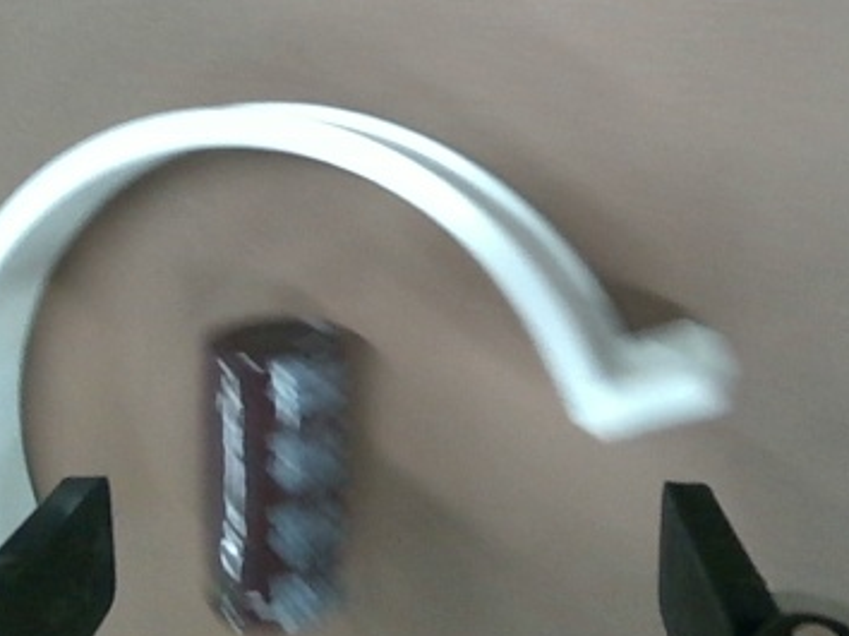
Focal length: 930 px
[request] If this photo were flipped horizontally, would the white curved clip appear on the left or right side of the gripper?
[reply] left
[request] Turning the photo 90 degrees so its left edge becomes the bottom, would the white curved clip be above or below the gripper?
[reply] above
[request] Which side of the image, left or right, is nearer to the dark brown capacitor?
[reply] left
